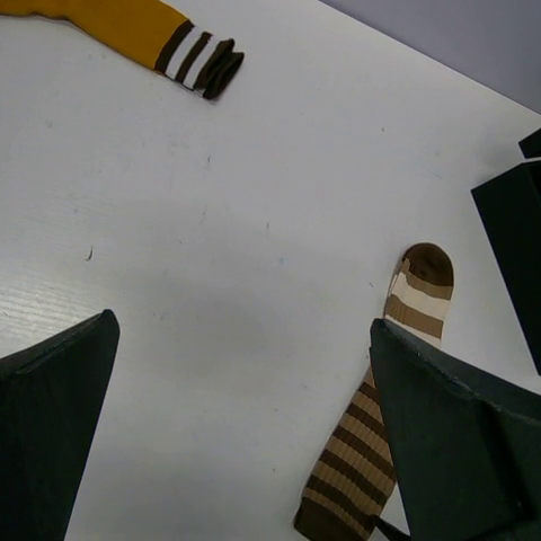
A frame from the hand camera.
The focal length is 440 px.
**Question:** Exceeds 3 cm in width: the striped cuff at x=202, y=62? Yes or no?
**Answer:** Yes

